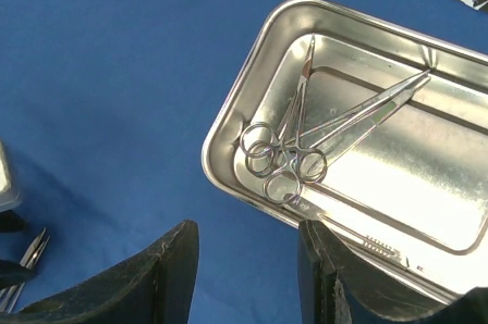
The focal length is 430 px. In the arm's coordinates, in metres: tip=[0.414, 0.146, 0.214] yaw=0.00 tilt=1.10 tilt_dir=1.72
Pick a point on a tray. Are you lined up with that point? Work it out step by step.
Tray: pixel (459, 197)
Going straight down, the gripper lands at: (322, 248)
Gap right in the picture ≈ 0.100 m
Gap up in the picture ≈ 0.035 m
Picture right, in the arm's axes = (cos(yaw), sin(yaw)) = (cos(0.00), sin(0.00)) = (1.000, 0.000)
Picture up, in the arm's axes = (-sin(yaw), cos(yaw)) = (0.000, 1.000)
Move = gap right × picture right + gap up × picture up = 0.100 × (1.000, 0.000) + 0.035 × (0.000, 1.000) = (0.100, 0.035) m
Target = tip + move = (0.414, 0.146) + (0.100, 0.035) = (0.514, 0.181) m
Length of the move = √(0.100² + 0.035²) = 0.106 m
Lined up (within 0.02 m)? 0.106 ≥ 0.02, so no
